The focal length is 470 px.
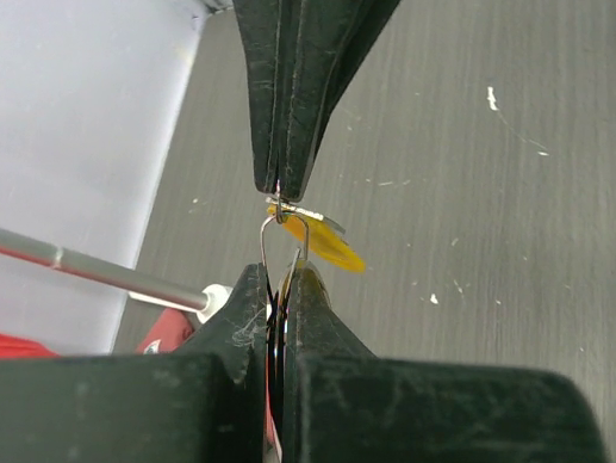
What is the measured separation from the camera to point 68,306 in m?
0.709

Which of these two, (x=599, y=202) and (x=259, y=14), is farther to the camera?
(x=599, y=202)

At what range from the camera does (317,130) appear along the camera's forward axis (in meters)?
0.118

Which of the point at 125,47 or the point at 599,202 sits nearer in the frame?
the point at 599,202

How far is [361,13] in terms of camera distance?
10.8 cm

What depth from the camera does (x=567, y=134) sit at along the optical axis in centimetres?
47.7

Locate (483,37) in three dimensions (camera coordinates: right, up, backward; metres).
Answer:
(0.209, 0.232, -0.562)

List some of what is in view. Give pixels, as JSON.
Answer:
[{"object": "keyring", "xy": [286, 236]}, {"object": "yellow-headed key", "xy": [328, 246]}]

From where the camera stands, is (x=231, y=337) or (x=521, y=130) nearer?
(x=231, y=337)

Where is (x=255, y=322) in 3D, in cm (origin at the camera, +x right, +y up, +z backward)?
(-1.1, -1.9, -9.6)

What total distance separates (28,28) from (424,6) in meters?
0.567

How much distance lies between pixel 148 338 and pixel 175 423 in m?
0.684

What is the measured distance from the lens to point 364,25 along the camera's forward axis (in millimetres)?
133

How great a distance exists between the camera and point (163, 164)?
826mm

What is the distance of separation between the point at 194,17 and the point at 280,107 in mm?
920

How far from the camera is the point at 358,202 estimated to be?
22.93 inches

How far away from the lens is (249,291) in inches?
4.57

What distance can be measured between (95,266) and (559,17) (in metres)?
0.566
